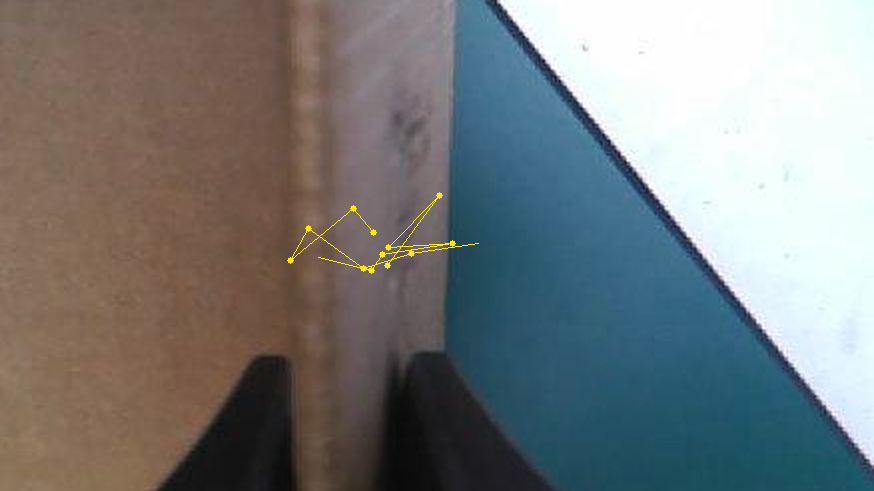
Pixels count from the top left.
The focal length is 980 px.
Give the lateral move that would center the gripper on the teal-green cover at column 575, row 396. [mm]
Right 59 mm
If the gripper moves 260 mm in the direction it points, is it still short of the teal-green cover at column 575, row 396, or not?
No
